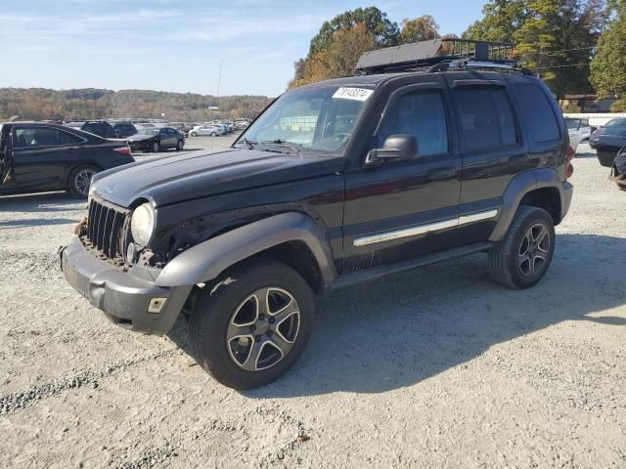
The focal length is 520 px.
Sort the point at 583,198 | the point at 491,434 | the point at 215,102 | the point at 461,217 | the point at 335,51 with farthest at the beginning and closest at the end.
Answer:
1. the point at 335,51
2. the point at 583,198
3. the point at 215,102
4. the point at 461,217
5. the point at 491,434

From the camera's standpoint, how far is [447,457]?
2662 millimetres

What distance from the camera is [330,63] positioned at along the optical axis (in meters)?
54.2

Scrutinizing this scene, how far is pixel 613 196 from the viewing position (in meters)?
10.2

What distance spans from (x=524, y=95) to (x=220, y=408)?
13.2ft

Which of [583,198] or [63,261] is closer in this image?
[63,261]

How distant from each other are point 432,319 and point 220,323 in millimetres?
2037

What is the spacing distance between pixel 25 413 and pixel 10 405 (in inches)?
6.1

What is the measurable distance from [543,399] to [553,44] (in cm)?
6077

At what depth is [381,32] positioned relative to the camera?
2468 inches

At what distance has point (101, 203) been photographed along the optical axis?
12.0 feet

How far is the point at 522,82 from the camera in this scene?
5.04m

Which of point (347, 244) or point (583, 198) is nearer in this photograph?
point (347, 244)

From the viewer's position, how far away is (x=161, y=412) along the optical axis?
10.0 ft

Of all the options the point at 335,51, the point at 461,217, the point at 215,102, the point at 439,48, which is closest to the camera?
the point at 461,217

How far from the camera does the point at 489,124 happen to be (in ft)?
15.1

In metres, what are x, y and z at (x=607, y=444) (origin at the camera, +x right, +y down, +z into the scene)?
(1.58, 1.12, 2.77)

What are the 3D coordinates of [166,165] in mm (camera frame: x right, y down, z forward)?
(-1100, -519, 3883)

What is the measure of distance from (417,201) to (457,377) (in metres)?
1.37

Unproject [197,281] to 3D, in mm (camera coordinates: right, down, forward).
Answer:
(-651, 266, 2898)

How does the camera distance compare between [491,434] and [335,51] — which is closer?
[491,434]

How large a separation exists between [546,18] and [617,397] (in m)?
61.6

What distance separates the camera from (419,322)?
14.1 feet
